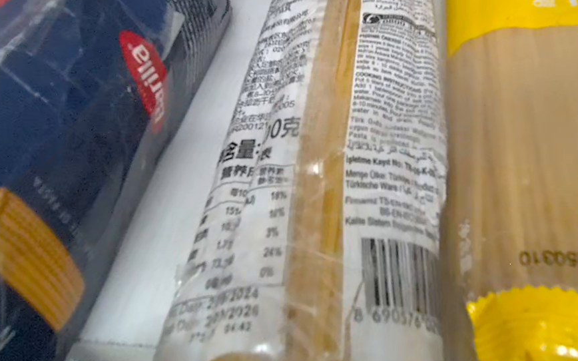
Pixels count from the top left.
- How far from the camera would you say the point at [170, 331] is? I need it in centimetres. No need to be exact.
- I'd estimate 11 cm.
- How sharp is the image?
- The image is somewhat soft and blurry, especially in the small printed text.
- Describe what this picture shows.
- A close-up of three packages of pasta side by side on a pale surface: a dark blue one, a clear one with a printed white label, and a clear one with yellow ends.
- For the point at [527, 132] and the point at [515, 302], which is farther from the camera?
- The point at [527, 132] is further.
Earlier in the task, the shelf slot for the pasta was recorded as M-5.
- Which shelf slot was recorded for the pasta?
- Slot M-5
- How far does the barcode at [399, 276] lie from the point of view of this shot? I need it in centimetres. No need to be exact.
- Maybe 11 cm.
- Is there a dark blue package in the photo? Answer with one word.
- Yes
- Is the point at [145, 359] farther from the camera than the point at [66, 155], or is it the other way around?
- The point at [145, 359] is the farther one.
